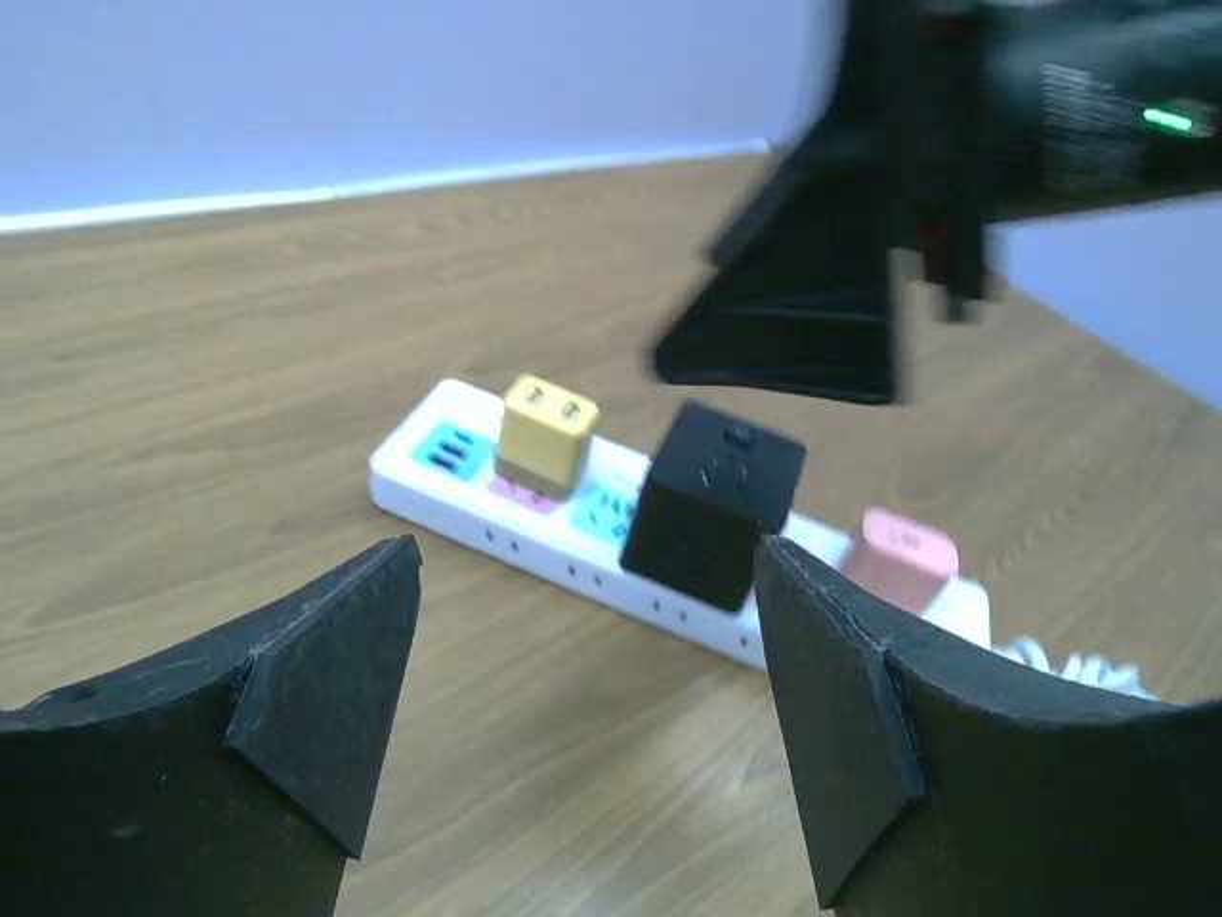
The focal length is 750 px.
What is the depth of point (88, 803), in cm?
5.8
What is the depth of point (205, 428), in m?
0.382
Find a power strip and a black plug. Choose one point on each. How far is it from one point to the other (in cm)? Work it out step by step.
Power strip: pixel (461, 488), depth ≈ 34.7 cm
Black plug: pixel (716, 501), depth ≈ 29.1 cm
Gap across the image ≈ 11.1 cm
Depth gap = 34.7 - 29.1 = 5.6 cm
Total distance = sqrt(gap across the image^2 + depth gap^2) = sqrt(11.1^2 + 5.6^2) = 12.4 cm
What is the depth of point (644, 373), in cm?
49.1
